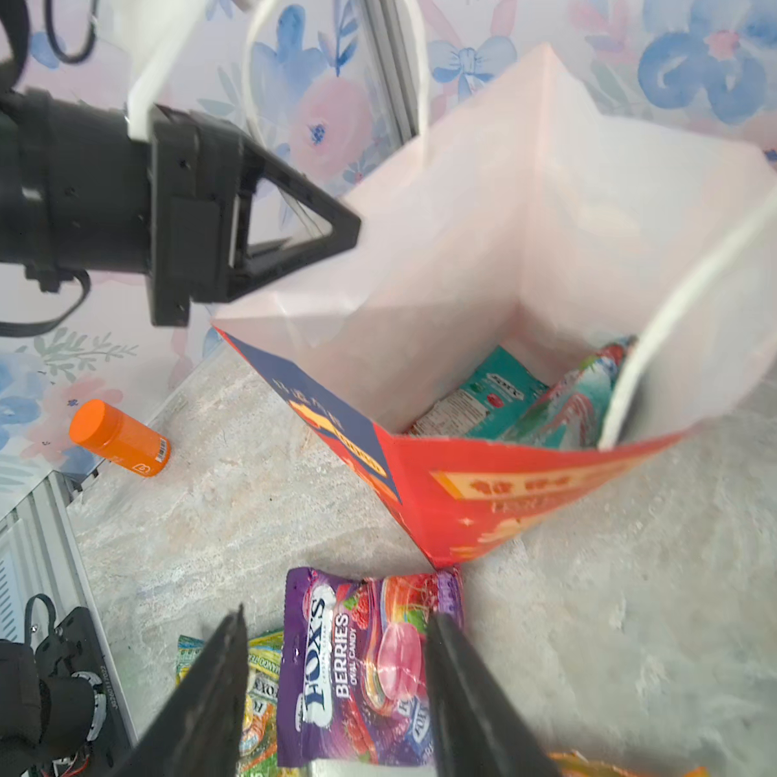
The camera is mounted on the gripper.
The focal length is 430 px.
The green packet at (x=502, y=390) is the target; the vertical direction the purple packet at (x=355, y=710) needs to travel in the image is up.
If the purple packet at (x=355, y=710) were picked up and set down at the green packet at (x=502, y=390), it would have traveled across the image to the right.
